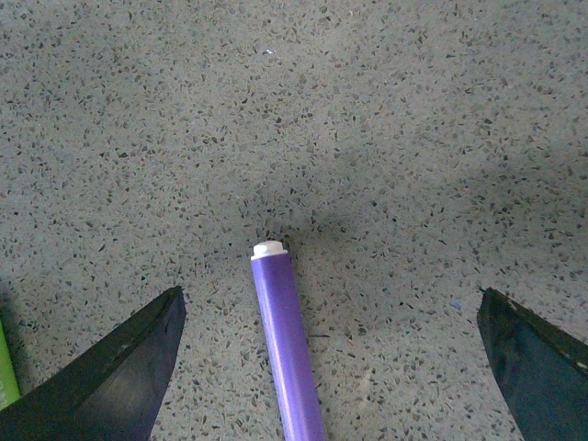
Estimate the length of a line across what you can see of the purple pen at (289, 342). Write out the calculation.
Actual span ≈ 1.4 cm
Edge pixels: (269, 346), (305, 339)
Span in pixels = √((305 − 269)² + (346 − 339)²) = 37 px
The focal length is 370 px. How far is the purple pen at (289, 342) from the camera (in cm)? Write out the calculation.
Depth = focal length × actual span ÷ span in pixels = 370 × 1.4 ÷ 37 = 14.0 cm
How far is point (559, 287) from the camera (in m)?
0.14
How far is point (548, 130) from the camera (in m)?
0.15
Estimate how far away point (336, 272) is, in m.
0.15
